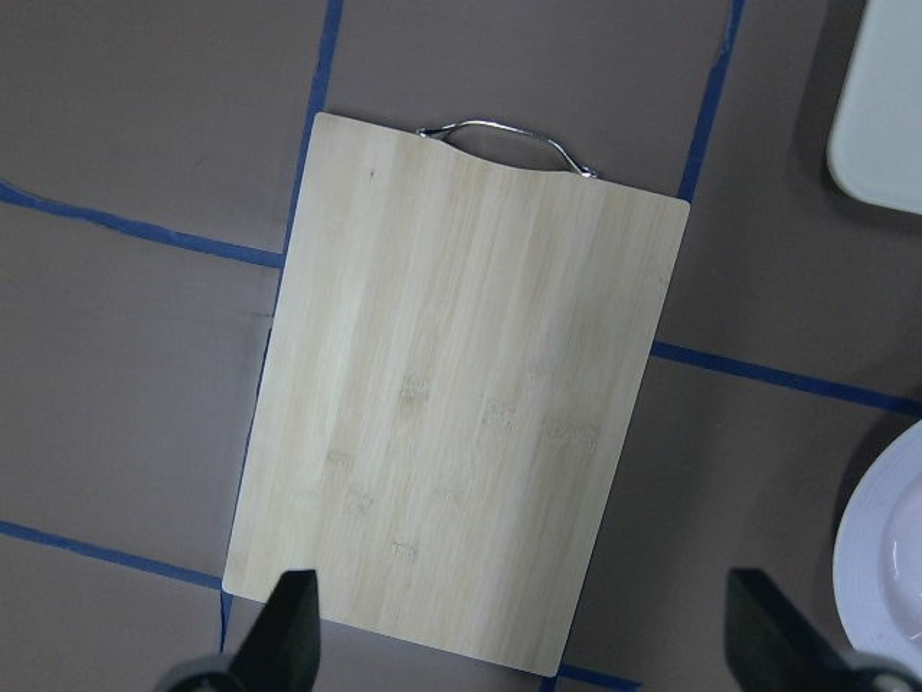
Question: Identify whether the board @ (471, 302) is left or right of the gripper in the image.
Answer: left

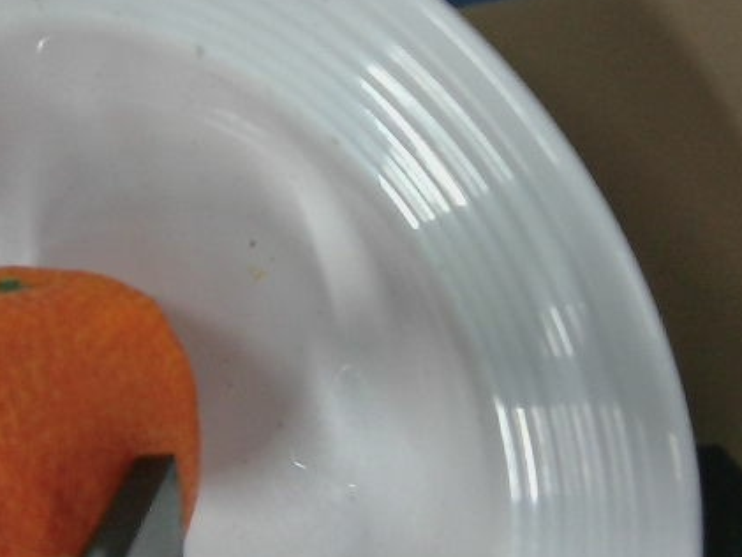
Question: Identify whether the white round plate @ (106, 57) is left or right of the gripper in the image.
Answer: left

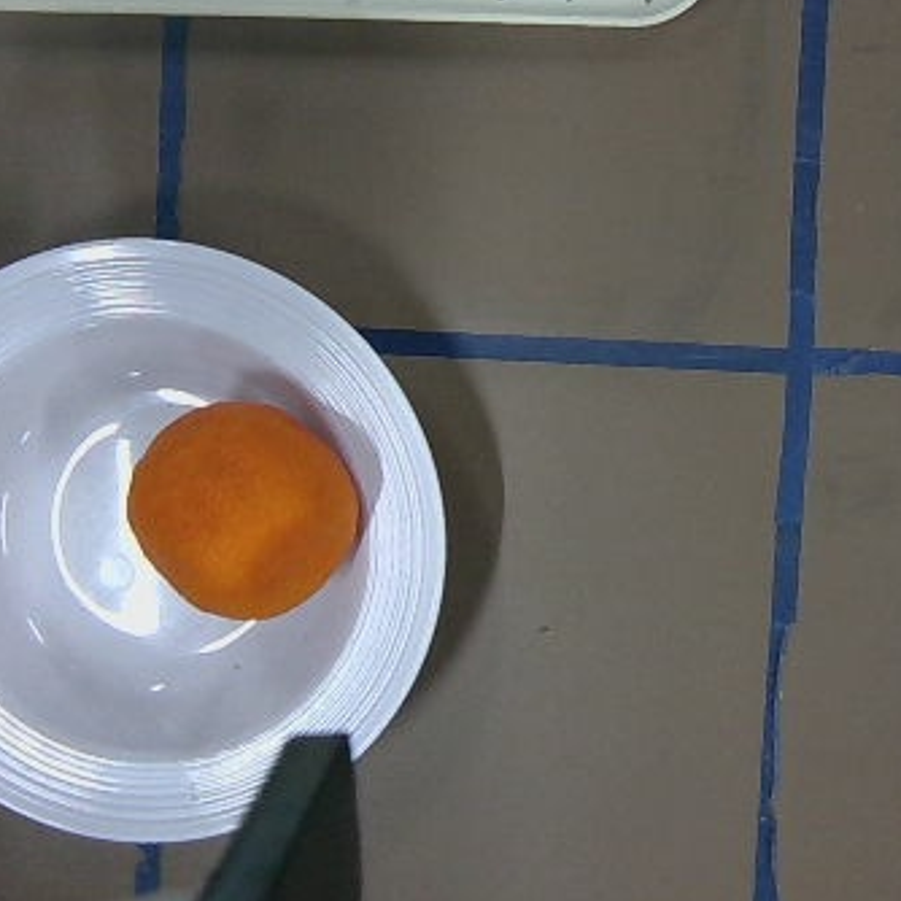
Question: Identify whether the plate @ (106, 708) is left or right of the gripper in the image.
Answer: left

